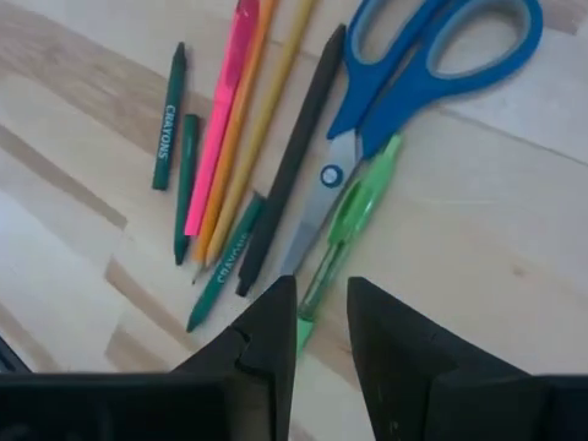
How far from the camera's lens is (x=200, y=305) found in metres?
0.221

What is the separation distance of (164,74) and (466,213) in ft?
0.628

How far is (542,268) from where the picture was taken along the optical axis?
0.534ft

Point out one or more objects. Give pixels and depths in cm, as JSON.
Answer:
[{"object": "green pen", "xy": [350, 221], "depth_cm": 18.8}]

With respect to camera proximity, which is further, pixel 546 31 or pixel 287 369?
pixel 546 31

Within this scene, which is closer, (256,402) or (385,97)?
(256,402)

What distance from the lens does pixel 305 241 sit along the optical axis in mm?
199

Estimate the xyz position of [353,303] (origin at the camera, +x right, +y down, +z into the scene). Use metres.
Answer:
(0.014, 0.020, 0.097)

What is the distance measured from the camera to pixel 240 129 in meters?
0.219

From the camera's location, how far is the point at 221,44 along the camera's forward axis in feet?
0.749

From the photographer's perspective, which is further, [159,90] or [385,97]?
[159,90]

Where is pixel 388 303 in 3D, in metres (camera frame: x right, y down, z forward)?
(0.021, 0.018, 0.087)

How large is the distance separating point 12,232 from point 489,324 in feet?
1.077

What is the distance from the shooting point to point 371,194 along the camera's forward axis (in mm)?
184

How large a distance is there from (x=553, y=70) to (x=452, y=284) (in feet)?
0.319

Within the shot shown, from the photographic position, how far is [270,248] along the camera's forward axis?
21.0 cm

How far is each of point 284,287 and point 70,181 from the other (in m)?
0.240

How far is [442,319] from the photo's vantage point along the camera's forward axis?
176 mm
